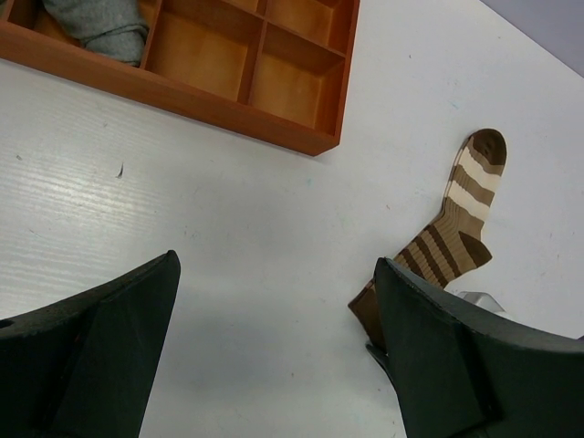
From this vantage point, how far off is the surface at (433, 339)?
8.9 centimeters.
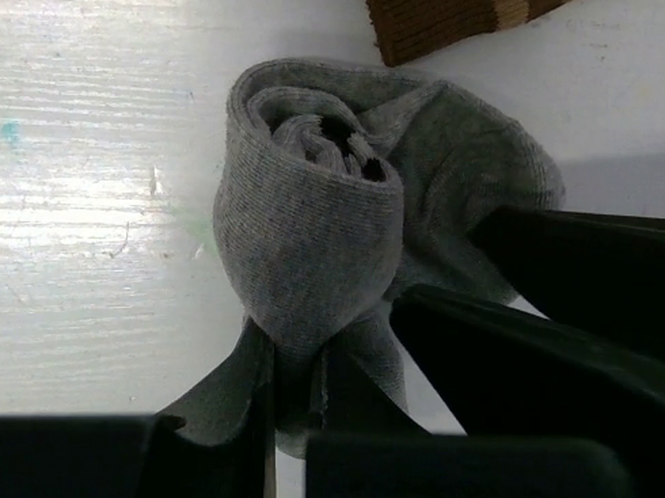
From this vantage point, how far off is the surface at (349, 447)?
3.3 centimeters.
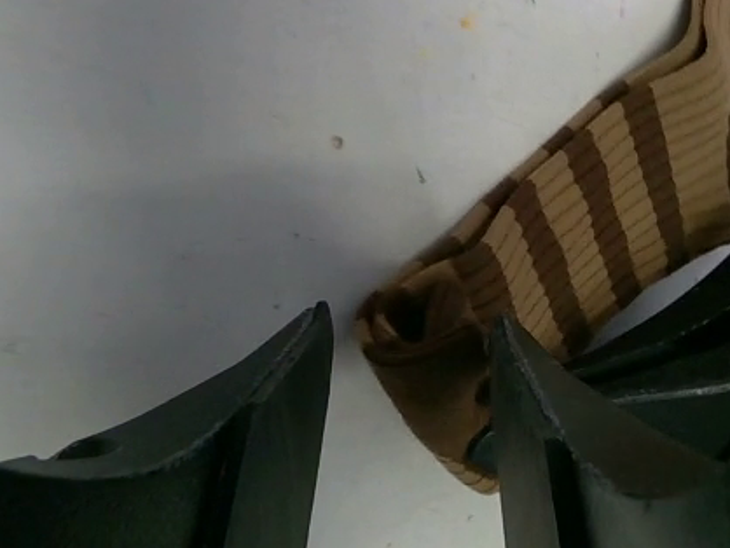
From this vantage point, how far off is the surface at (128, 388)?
15.0 centimeters.
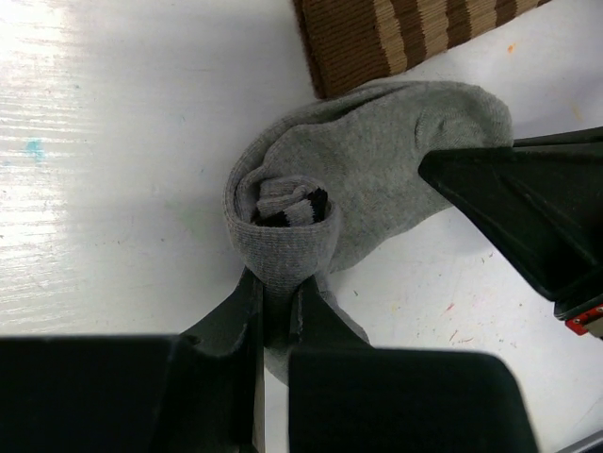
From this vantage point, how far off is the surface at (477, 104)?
15.5 centimeters.
